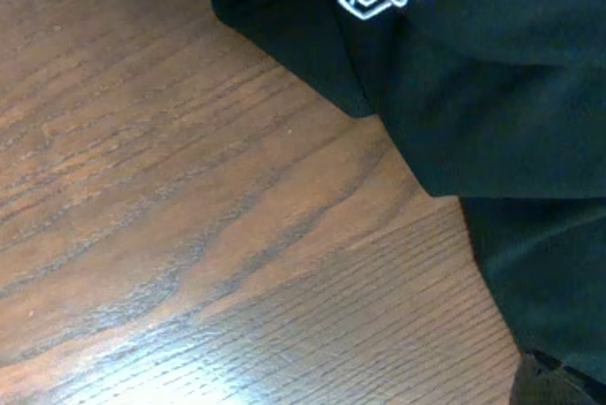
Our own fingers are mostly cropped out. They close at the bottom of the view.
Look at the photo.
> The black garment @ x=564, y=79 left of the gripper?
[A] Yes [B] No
[B]
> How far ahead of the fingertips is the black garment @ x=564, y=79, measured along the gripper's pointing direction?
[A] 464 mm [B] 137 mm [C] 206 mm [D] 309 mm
[B]
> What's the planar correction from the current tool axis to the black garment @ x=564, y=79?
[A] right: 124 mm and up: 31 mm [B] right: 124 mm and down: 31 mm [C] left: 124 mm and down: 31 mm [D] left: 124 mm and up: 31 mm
[A]
